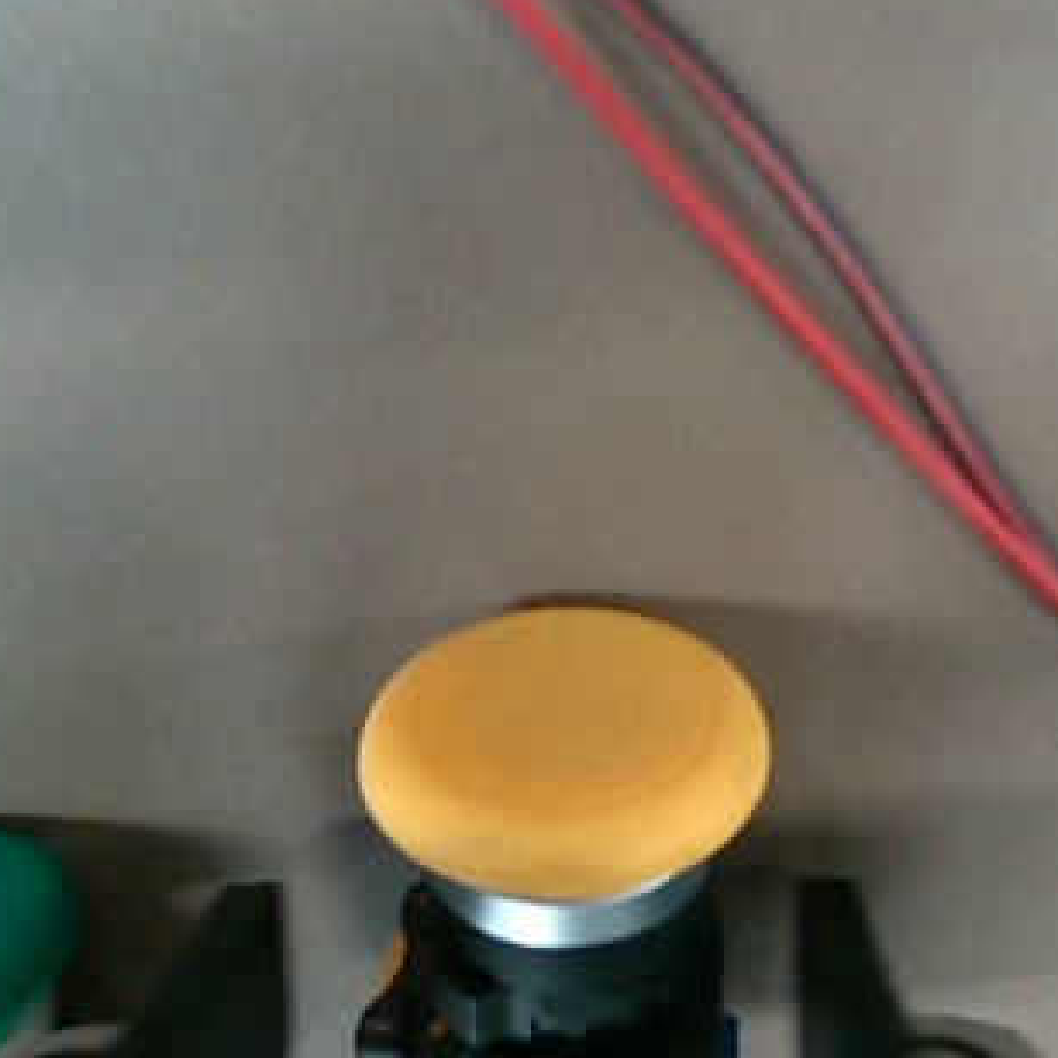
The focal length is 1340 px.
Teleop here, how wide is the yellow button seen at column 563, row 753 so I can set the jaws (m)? 0.039
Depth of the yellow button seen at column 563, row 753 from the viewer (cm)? 12.6
